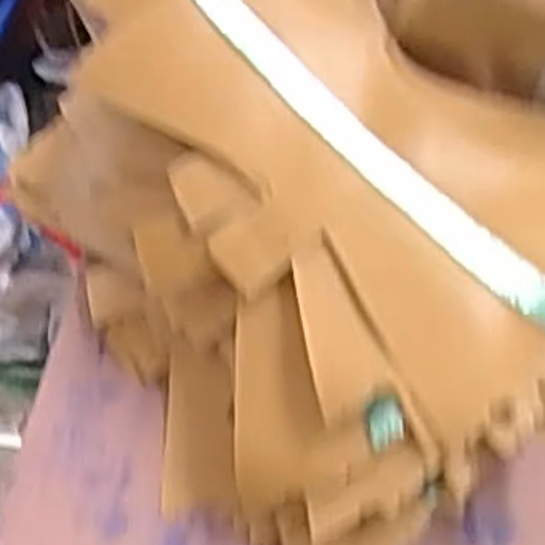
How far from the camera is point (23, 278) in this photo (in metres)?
1.078

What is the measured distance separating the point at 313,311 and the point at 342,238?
2.5 cm

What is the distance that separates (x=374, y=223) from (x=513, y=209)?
0.042 m

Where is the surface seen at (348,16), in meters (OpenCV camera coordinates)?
(0.025, -0.085, 0.338)

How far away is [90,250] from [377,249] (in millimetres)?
113

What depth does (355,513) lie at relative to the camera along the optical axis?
272mm

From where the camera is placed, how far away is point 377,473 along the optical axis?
0.893 feet

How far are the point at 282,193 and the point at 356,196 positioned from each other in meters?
0.022

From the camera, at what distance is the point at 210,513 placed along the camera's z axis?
0.308 meters

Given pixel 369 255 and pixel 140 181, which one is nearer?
pixel 369 255

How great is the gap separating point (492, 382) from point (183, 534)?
10.7cm

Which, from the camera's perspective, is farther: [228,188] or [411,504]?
[228,188]

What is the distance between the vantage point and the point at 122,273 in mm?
343

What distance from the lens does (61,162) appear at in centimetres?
37.3

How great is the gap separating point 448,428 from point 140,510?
10.3cm

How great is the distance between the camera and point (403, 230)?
298 millimetres

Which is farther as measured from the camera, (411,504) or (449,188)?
(449,188)

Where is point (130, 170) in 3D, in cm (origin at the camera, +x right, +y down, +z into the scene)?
(-4.9, -3.5, 33.3)

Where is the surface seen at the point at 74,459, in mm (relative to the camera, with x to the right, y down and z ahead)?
(-66, 63, 320)

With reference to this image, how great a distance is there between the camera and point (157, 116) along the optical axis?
30.8 centimetres

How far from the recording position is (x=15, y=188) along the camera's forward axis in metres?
0.384
